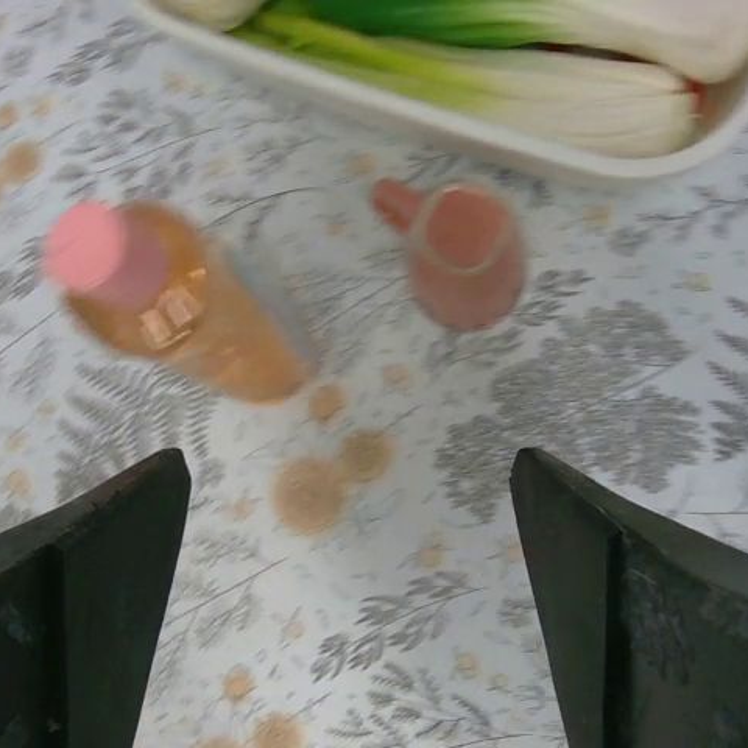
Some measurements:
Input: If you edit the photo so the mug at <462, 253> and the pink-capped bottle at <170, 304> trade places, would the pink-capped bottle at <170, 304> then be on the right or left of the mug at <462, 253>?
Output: right
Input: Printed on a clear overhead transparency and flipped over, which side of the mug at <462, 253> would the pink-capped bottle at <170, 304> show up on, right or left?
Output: right
